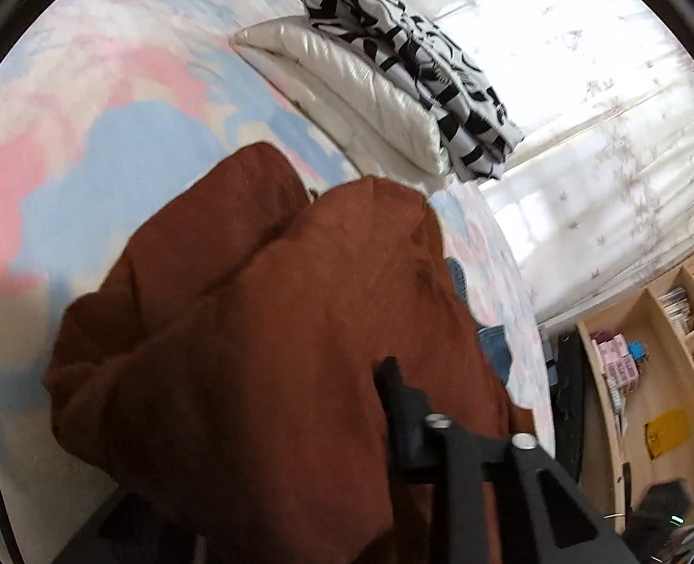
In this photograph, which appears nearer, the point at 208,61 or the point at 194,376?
the point at 194,376

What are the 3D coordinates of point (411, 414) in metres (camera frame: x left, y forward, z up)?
(-0.020, 0.080, -0.040)

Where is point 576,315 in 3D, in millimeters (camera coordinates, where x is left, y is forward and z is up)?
(-1209, 1168, -162)

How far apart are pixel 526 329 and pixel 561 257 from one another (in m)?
0.68

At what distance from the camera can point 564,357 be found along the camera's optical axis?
3.371 ft

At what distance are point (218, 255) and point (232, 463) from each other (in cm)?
7.4

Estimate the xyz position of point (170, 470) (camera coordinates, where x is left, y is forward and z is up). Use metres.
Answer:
(0.042, 0.048, -0.044)

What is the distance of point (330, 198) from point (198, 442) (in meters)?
0.13

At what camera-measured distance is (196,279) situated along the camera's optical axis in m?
0.09

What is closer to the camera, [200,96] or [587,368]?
[200,96]

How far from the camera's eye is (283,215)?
0.436 ft

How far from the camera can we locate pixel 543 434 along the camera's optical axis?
0.54 m

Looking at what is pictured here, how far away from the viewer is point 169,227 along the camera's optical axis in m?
0.10

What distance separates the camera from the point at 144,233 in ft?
0.29

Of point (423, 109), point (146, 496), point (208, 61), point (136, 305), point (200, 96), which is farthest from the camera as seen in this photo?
point (423, 109)

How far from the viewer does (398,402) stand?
0.09 metres

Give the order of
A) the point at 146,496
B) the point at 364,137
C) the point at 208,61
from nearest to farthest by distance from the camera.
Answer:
the point at 146,496, the point at 208,61, the point at 364,137

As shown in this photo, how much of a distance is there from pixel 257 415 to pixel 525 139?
1383 mm

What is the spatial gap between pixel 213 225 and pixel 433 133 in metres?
0.22

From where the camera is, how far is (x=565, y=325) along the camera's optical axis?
3.902 feet

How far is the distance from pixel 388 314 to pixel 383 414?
0.08m

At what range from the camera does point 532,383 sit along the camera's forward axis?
58.8 cm

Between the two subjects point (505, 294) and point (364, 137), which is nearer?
point (364, 137)
